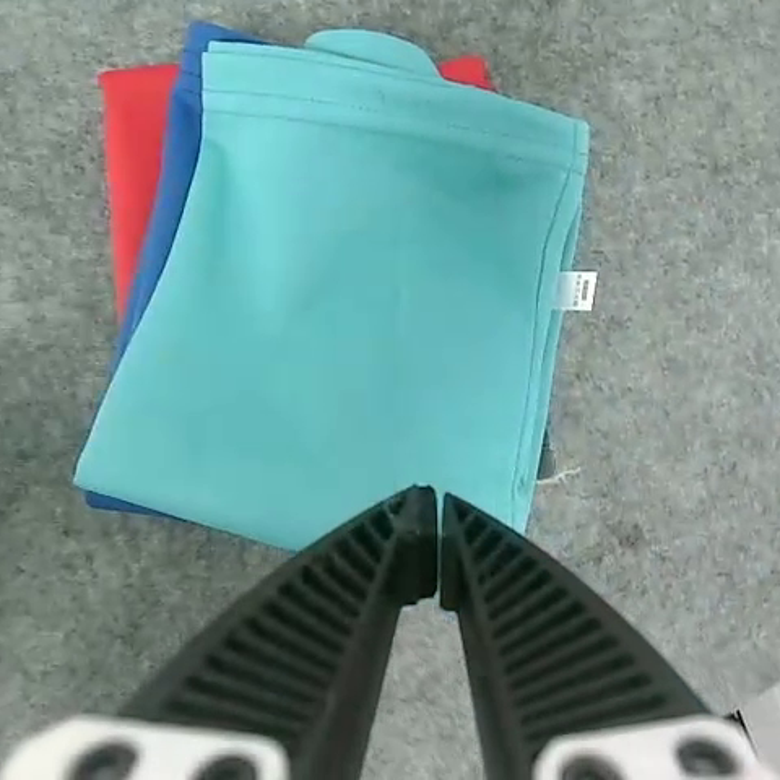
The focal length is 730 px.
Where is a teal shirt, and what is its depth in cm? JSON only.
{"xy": [343, 311], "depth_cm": 24.2}
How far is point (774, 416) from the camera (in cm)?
37.8
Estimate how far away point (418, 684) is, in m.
0.315
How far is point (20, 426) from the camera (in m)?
0.275
